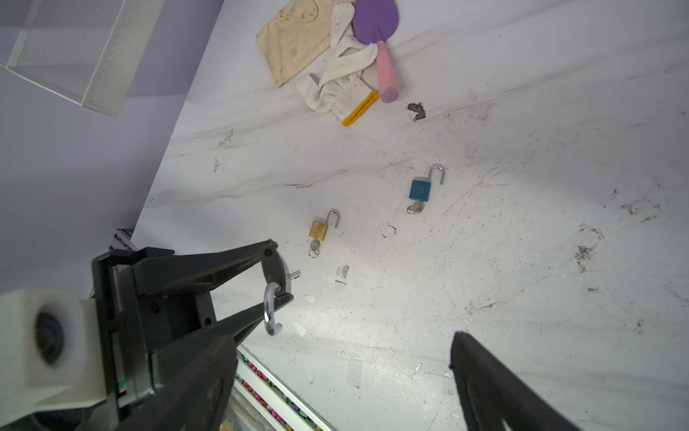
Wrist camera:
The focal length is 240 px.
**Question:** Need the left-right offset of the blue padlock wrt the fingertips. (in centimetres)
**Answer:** Right by 11.1 centimetres

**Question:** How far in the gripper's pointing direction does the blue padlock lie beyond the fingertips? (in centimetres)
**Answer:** 23.8 centimetres

